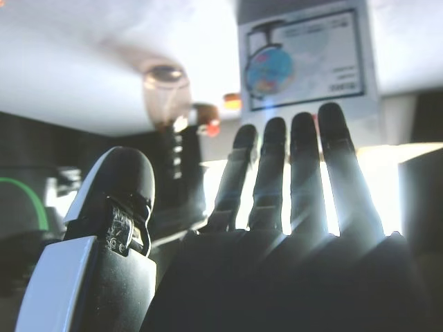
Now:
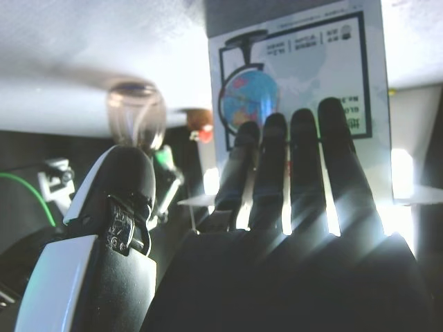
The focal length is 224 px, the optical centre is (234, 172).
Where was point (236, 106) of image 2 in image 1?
[259, 76]
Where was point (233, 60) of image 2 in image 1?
[257, 41]
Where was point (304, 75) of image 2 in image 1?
[313, 52]
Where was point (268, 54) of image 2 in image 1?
[285, 37]
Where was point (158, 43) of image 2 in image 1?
[197, 27]
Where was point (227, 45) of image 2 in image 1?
[253, 30]
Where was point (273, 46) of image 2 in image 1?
[290, 31]
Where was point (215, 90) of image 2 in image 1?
[242, 65]
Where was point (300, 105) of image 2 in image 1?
[309, 74]
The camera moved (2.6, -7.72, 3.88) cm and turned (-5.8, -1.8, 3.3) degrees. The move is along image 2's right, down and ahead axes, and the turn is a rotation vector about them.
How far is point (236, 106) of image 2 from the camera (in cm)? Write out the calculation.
Match in image 1: (259, 76)
Lens distortion: small
Without the rotation = (259, 76) rotated by (5.8, 1.8, -3.3) degrees = (261, 46)
Disparity in y = 46 − 106 = -60 px
Pixels from centre = 46 − 172 = -126 px
Depth = (focal length × move down − pixels from centre × move ahead) ÷ disparity = (224 × (-7.72) − (-126) × 3.88) ÷ (-60) = (-1729.28 − (-488.88)) ÷ (-60) = -1240.4 ÷ (-60) = 20.7 cm
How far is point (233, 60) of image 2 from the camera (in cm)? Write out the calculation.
Match in image 1: (257, 41)
Lens distortion: small
Without the rotation = (257, 41) rotated by (5.8, 1.8, -3.3) degrees = (257, 7)
Disparity in y = 7 − 60 = -53 px
Pixels from centre = 7 − 172 = -165 px
Depth = (focal length × move down − pixels from centre × move ahead) ÷ disparity = (224 × (-7.72) − (-165) × 3.88) ÷ (-53) = (-1729.28 − (-640.2)) ÷ (-53) = -1089.08 ÷ (-53) = 20.5 cm
